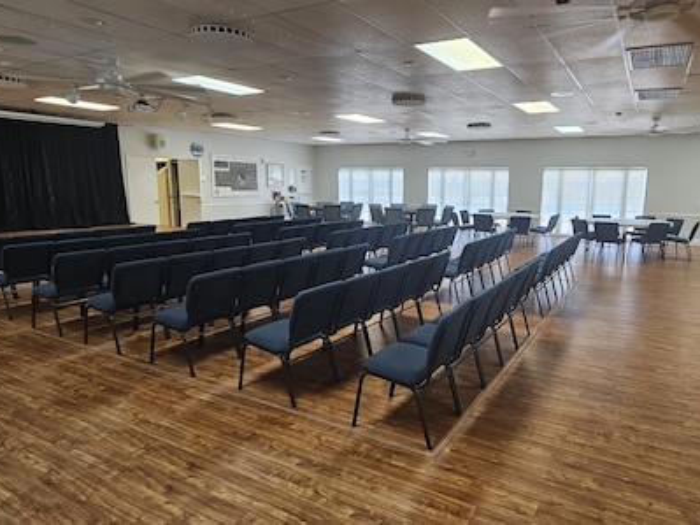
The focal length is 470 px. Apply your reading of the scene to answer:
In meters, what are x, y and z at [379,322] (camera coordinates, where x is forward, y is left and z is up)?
(5.14, -0.34, -0.65)

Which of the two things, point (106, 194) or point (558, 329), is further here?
point (106, 194)

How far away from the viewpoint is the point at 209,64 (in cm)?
609

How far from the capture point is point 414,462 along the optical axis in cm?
265

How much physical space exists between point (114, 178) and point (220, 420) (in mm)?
11330

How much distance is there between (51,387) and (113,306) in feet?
2.80

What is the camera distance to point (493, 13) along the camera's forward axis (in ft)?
11.4

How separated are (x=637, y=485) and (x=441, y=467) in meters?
1.03

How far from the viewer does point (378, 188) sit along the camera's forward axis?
1781 centimetres

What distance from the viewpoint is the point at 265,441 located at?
2926 mm

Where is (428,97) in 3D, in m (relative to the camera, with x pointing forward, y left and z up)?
(7.72, -1.32, 2.71)

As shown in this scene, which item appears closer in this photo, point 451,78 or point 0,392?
point 0,392

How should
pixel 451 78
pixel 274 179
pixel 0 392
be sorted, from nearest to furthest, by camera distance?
pixel 0 392 → pixel 451 78 → pixel 274 179

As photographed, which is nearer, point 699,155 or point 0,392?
point 0,392

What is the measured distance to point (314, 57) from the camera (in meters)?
5.52

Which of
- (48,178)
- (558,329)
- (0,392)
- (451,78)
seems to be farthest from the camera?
(48,178)

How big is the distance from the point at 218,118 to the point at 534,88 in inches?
279

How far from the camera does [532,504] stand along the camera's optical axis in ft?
7.40

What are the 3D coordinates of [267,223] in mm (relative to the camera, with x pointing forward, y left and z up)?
(9081, 1499, 722)

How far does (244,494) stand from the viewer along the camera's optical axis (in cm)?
245

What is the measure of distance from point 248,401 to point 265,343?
44cm

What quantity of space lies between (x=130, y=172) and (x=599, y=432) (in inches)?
515

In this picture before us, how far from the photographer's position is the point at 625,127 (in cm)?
1084
